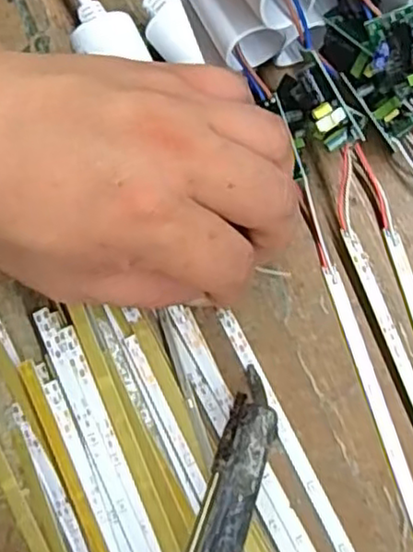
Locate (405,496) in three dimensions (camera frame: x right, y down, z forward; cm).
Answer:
(7.8, 8.4, 26.9)

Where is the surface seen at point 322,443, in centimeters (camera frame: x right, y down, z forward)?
(4.7, 6.5, 27.2)

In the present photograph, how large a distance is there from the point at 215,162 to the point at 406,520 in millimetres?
161

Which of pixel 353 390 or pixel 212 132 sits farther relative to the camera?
pixel 353 390

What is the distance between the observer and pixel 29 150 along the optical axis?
0.20m

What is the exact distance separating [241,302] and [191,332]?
0.02 m

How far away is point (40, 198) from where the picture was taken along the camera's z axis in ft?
0.65

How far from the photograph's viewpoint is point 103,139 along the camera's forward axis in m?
0.20

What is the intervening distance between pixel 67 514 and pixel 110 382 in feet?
0.19

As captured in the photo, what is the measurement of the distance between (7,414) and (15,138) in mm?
129

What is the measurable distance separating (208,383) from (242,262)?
6.8 centimetres

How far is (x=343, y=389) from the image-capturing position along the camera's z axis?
10.66 inches

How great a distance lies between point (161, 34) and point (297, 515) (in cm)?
19.8

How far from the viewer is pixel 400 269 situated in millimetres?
268

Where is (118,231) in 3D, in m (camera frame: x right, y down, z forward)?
(-0.026, -0.014, 0.198)

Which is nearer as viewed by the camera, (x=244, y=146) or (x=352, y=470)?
(x=244, y=146)

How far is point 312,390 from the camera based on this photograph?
0.27m

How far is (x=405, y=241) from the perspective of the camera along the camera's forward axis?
267mm

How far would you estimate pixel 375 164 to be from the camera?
10.62 inches

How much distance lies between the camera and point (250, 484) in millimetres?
231

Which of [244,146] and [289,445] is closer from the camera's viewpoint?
[244,146]
